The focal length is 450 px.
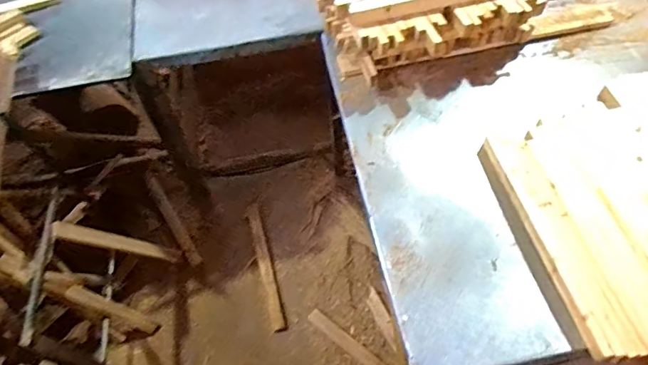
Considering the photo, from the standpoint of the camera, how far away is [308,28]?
4.245 feet

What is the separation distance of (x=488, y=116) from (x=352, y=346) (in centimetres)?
81.3

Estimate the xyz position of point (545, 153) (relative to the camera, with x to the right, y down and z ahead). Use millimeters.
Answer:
(471, -61, 965)

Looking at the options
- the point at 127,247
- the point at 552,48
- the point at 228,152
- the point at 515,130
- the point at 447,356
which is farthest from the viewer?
the point at 228,152

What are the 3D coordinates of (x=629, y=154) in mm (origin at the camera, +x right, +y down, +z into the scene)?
(639, -59, 951)

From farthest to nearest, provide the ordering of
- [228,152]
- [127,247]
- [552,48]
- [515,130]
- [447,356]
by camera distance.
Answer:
[228,152]
[127,247]
[552,48]
[515,130]
[447,356]

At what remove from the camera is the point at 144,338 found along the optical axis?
1447mm

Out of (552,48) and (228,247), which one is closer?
(552,48)

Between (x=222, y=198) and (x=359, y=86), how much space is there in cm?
76.2

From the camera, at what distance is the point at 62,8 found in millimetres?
1331

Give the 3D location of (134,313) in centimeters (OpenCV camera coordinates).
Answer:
(-60.5, 41.7, 144.9)

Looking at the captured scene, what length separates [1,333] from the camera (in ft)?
4.15

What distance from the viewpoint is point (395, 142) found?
41.06 inches

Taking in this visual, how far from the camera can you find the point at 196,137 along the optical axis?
1925 millimetres

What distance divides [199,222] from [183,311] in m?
0.31

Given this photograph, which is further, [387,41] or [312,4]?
[312,4]

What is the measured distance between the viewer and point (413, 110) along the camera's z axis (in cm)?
109.4

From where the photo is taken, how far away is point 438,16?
3.539 ft

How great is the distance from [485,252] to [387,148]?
30.7cm

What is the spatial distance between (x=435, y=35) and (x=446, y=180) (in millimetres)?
341

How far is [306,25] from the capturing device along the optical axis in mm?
1291

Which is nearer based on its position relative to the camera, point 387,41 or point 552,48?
point 387,41

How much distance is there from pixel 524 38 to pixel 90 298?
1475mm
